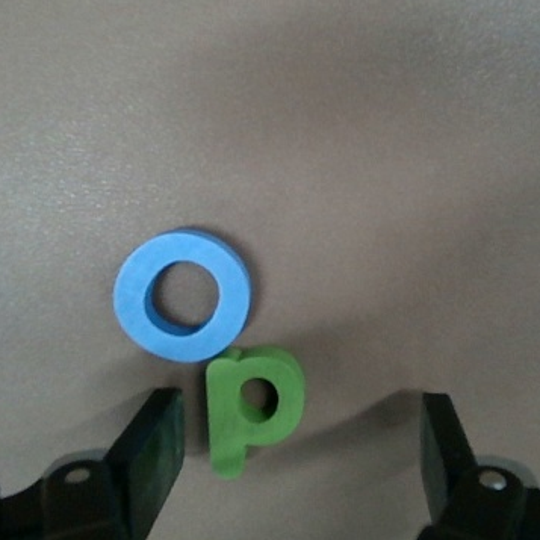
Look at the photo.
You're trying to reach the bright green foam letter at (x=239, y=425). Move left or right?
left
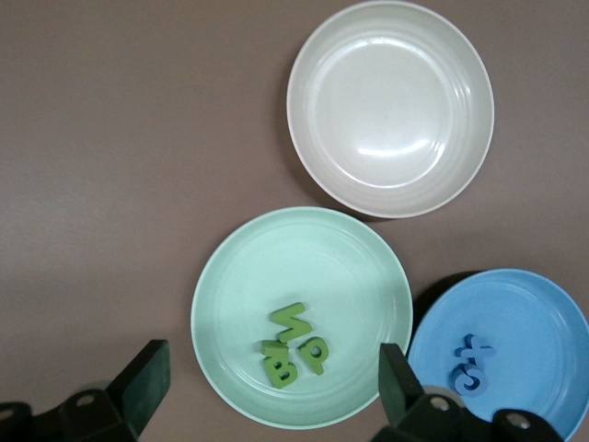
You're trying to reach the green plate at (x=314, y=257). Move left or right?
right
